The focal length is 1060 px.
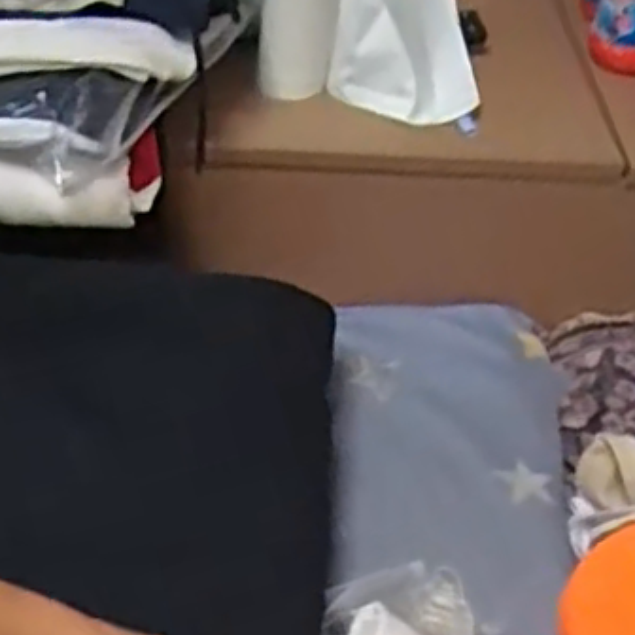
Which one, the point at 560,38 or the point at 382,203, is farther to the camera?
the point at 560,38

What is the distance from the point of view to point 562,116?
93.8 cm

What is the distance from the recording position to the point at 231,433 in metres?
0.686

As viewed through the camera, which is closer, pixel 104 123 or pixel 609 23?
pixel 104 123

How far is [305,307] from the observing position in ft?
2.538

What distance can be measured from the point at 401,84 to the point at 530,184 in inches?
5.30

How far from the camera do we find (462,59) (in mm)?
887

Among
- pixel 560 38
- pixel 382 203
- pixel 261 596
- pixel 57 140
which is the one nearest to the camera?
pixel 261 596

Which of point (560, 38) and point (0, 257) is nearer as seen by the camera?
point (0, 257)

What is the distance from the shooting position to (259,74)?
3.136 ft

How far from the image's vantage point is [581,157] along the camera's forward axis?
886 mm

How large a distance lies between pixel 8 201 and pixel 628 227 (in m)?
0.520

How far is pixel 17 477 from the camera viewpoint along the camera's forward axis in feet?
2.180

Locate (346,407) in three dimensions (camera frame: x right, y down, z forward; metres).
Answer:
(0.024, 0.075, 0.892)

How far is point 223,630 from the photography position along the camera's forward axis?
2.112 ft

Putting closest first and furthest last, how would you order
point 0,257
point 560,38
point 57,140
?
point 57,140 < point 0,257 < point 560,38

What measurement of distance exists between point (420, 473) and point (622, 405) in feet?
0.650

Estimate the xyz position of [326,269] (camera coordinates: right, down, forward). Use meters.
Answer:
(0.007, -0.043, 0.940)

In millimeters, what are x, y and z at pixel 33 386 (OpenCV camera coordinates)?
(-195, 47, 717)

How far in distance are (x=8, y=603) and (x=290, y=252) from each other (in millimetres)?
509

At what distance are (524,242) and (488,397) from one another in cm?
14.4

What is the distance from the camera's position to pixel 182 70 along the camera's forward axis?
758 mm

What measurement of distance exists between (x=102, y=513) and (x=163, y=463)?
1.98 inches
